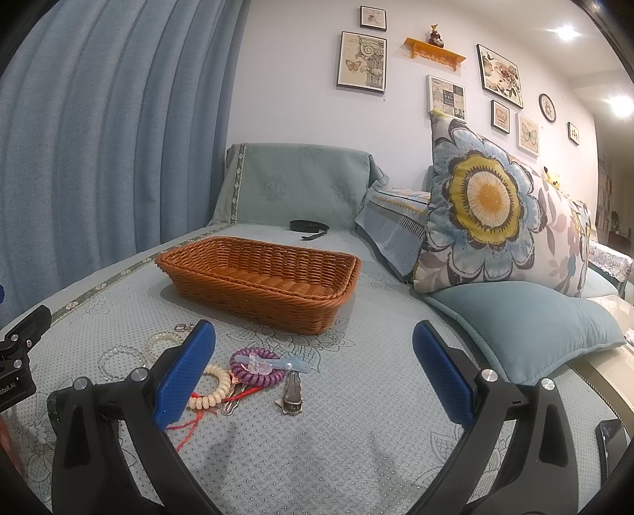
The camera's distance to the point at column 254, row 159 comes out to 120.3 centimetres.
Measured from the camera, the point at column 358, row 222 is 113.1 centimetres away.
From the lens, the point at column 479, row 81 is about 113.3 centimetres away.
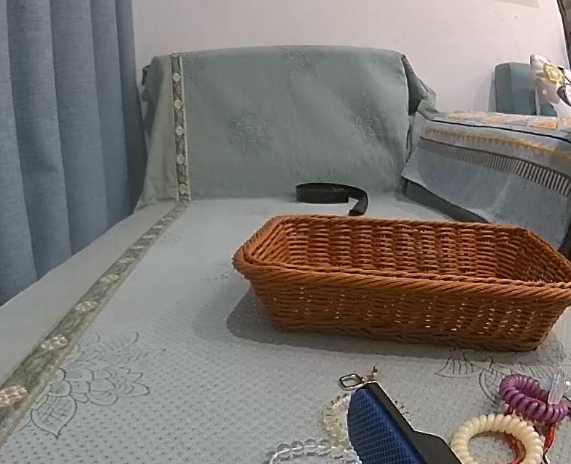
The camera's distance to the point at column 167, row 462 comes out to 20.8 centimetres.
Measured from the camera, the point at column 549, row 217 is 60.9 centimetres away.
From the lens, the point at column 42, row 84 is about 70.1 centimetres away.
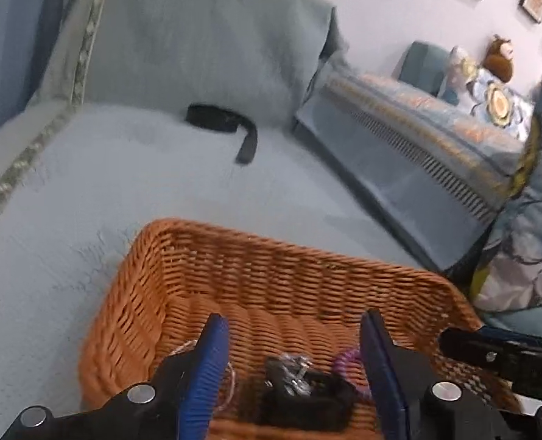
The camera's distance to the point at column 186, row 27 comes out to 91.0 centimetres.
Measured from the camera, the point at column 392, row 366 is 8.3 centimetres away.
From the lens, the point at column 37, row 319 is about 24.9 centimetres away.
